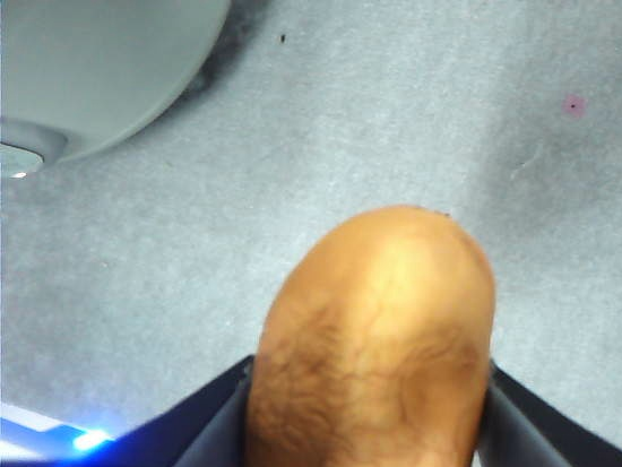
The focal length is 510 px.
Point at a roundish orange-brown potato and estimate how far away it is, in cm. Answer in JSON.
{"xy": [373, 361], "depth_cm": 9.2}
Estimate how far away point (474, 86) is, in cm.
27.4
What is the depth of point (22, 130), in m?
0.221
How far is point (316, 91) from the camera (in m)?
0.286
